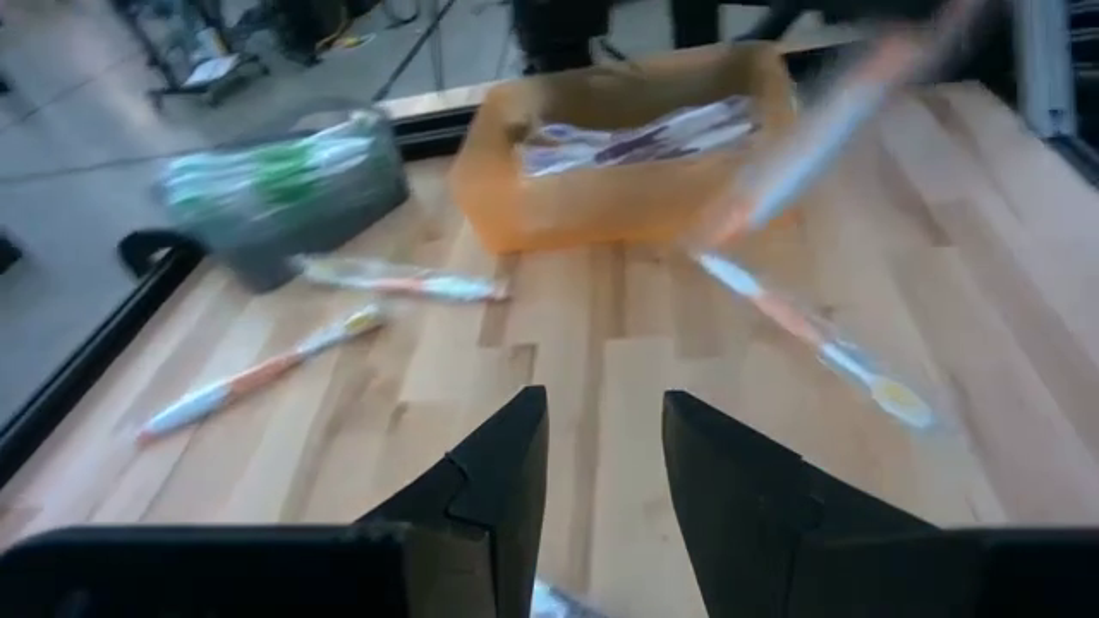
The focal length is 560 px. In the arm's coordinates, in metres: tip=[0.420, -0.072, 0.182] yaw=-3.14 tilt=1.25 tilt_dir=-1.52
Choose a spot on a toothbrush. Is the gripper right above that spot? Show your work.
Toothbrush: pixel (895, 397)
Going straight down, the gripper lands: below the picture
Error right in the picture ≈ 0.141 m
Error up in the picture ≈ 0.120 m
Picture right, in the arm's axes = (cos(yaw), sin(yaw)) = (cos(-3.14), sin(-3.14)) = (-1.000, -0.002)
Picture up, in the arm's axes = (-sin(yaw), cos(yaw)) = (0.002, -1.000)
Move = error right * picture right + error up * picture up = 0.141 * (-1.000, -0.002) + 0.120 * (0.002, -1.000) = (-0.141, -0.120) m
New position = tip + move = (0.420, -0.072) + (-0.141, -0.120) = (0.279, -0.192) m
Length of the move = sqrt((-0.141)^2 + (-0.120)^2) = 0.185 m
Lined up (within 0.02 m)? 0.185 >= 0.02, so no
